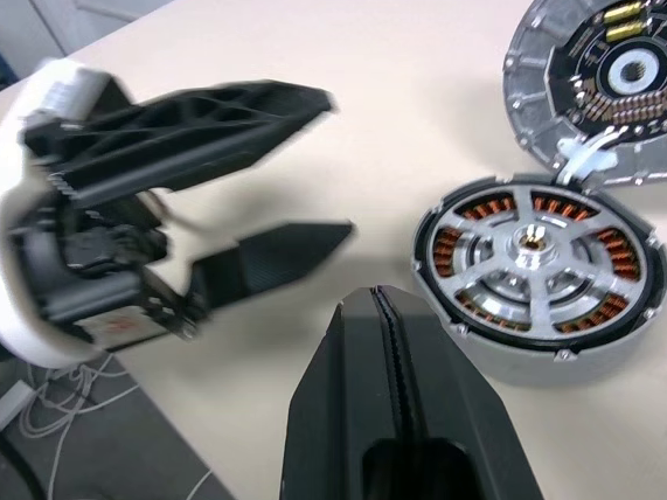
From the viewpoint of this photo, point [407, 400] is 0.06 metres away.
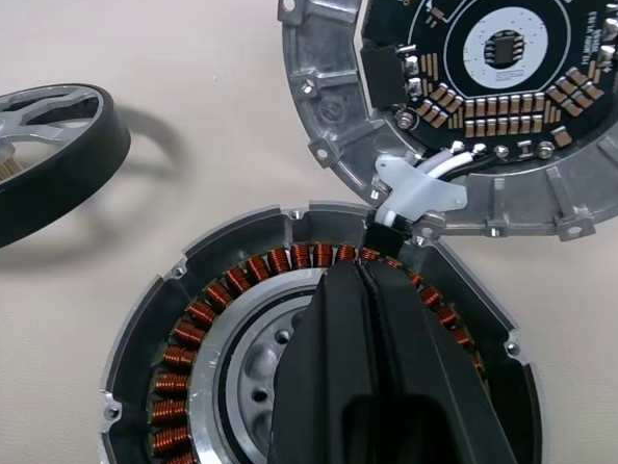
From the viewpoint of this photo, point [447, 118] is 0.10 metres away.
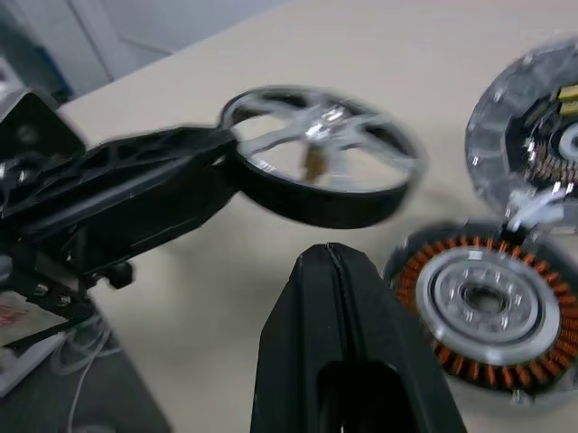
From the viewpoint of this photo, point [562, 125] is 0.16 metres away.
